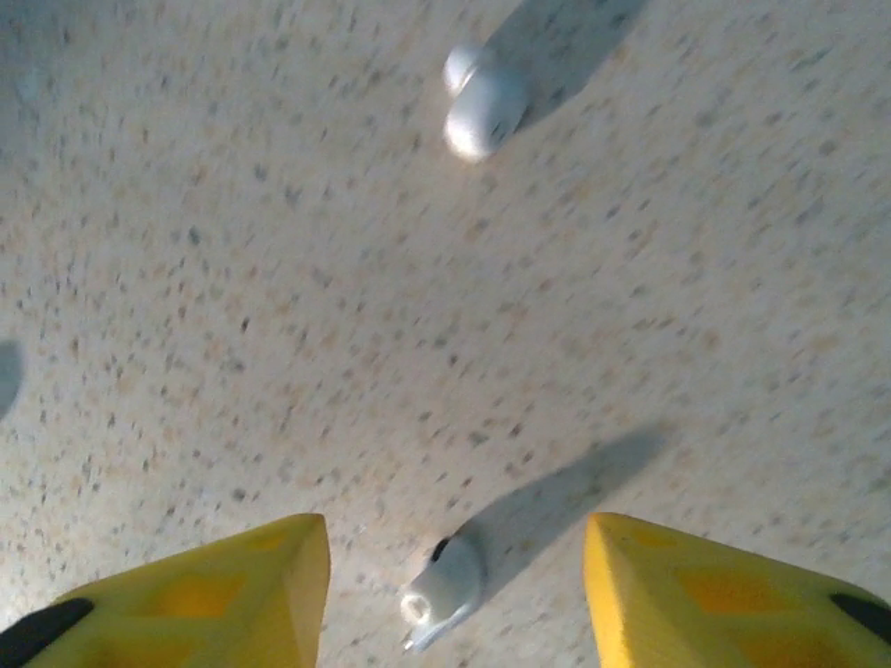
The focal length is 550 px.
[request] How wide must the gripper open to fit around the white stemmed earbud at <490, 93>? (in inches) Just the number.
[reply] 0.7
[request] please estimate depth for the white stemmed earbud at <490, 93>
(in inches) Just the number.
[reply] 4.9
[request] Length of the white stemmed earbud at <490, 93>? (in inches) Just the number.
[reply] 1.0
